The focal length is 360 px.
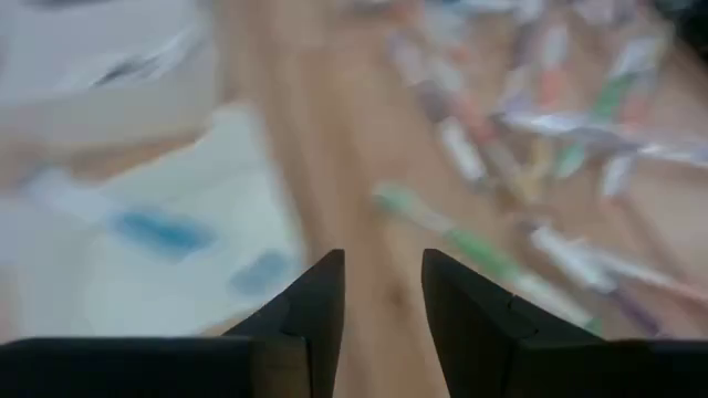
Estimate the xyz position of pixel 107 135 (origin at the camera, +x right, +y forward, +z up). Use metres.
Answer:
(-0.224, 0.320, 0.060)

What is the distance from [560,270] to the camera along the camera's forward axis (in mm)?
260

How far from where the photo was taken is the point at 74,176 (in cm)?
32.8

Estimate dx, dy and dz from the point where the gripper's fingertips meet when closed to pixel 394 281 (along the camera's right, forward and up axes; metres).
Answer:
(0.018, 0.157, -0.040)

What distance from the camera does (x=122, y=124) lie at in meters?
0.307

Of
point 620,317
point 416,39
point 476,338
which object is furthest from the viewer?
point 416,39

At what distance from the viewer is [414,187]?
29.6 centimetres

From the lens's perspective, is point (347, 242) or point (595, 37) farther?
point (595, 37)

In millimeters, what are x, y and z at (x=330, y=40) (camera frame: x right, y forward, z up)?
(-27, 372, 169)

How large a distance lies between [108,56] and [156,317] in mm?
291

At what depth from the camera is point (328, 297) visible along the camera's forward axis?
0.072 m

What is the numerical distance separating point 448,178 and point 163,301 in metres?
0.238

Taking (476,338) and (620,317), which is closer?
(476,338)

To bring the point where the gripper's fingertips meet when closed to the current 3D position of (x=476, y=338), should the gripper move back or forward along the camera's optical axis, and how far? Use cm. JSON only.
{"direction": "back", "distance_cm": 3.9}

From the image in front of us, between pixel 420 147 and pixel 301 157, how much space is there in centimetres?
10.5

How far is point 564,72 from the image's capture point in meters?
0.331

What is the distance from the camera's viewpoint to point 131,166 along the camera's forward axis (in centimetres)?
32.7

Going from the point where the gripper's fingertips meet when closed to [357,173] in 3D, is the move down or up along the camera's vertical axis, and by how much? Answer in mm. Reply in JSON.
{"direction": "up", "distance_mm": 44}

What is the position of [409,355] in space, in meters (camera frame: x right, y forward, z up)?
(0.037, 0.246, -0.105)

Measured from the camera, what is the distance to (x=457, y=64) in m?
0.344

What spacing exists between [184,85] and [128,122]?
0.066 meters

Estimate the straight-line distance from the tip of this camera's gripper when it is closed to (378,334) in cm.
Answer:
16.2

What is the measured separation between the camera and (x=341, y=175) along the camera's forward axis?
307 mm

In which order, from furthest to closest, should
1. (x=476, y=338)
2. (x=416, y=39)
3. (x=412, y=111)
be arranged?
(x=416, y=39)
(x=412, y=111)
(x=476, y=338)

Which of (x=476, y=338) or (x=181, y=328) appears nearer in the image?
(x=476, y=338)

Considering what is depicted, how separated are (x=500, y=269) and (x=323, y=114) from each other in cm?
20.3

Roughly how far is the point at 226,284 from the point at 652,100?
38.7 cm
